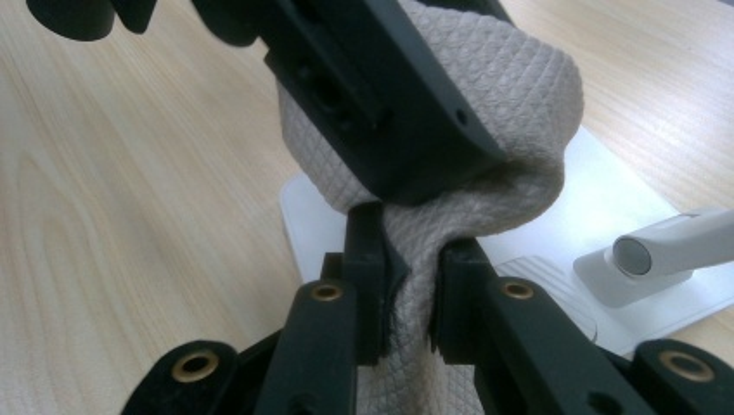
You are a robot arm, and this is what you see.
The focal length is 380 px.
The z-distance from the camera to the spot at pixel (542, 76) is 8.1 centimetres.
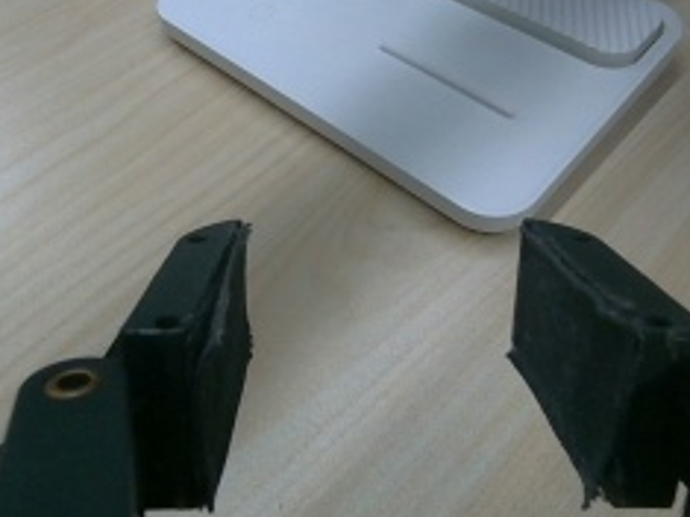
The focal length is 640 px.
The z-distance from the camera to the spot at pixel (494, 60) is 21.7 centimetres.
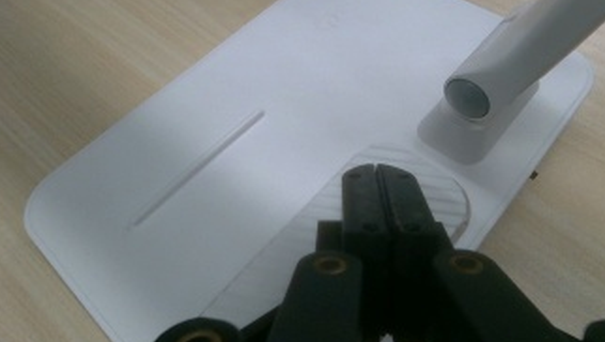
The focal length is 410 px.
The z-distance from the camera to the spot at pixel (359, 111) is 14.1 centimetres.
